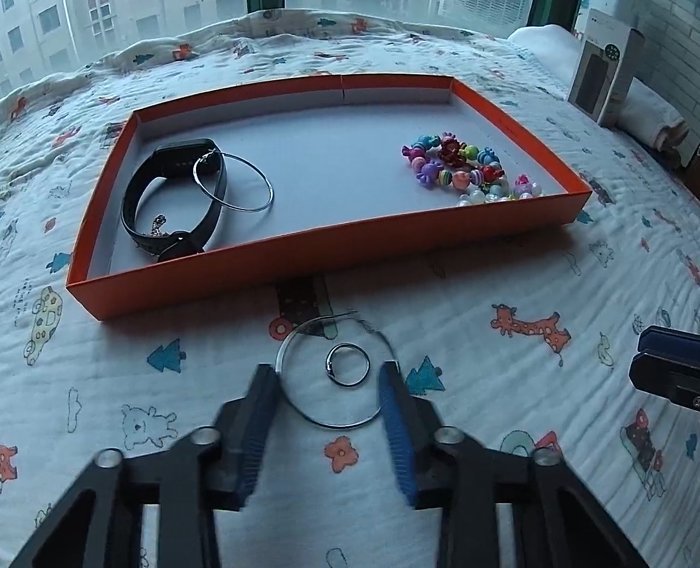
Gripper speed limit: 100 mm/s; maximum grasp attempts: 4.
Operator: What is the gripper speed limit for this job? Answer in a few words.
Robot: 100 mm/s
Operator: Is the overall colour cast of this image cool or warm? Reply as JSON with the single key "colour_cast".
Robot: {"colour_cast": "cool"}
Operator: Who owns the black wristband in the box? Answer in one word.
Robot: Unknown
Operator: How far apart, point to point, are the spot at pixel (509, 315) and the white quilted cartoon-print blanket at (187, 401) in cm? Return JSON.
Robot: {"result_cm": 15.3}
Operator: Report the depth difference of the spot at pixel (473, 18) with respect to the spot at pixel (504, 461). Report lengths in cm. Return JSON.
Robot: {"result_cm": 42.5}
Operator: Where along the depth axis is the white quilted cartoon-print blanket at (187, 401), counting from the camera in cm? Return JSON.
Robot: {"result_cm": 11.8}
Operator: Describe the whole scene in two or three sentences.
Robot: A two-fingered gripper reaches over a pale cloth printed with animals and trees, with a large metal hoop and a smaller ring lying between its fingers. Behind them is a shallow orange-edged box holding a black wristband, another hoop and some colourful beads. Windows with buildings outside are visible at the back.
